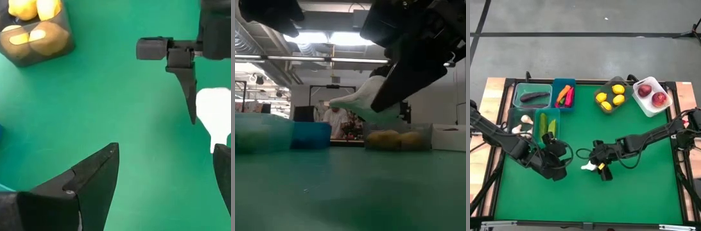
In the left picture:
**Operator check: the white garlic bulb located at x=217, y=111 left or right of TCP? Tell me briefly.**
Going by the photo, right.

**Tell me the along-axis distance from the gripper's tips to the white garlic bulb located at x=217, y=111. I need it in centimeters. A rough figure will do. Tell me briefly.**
About 12 cm.

